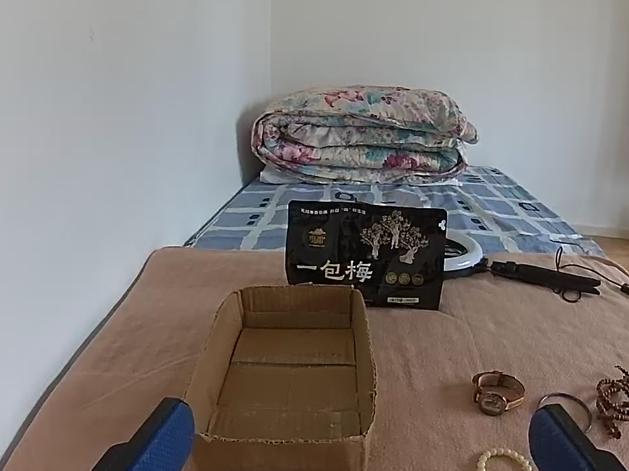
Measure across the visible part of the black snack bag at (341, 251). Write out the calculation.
Physical size ≈ 23.9 cm
Endpoints: (284, 246), (444, 260)
Size in the image = √((444 - 284)² + (260 - 246)²) = 161 px
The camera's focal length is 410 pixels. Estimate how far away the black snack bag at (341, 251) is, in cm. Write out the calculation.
Depth = focal length × physical size / size in the image = 410 × 23.9 / 161 = 60.9 cm
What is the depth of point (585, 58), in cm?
149.7
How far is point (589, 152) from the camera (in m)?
1.725
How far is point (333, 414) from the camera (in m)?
0.409
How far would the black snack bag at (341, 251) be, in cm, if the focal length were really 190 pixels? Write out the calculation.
Depth = focal length × physical size / size in the image = 190 × 23.9 / 161 = 28.2 cm
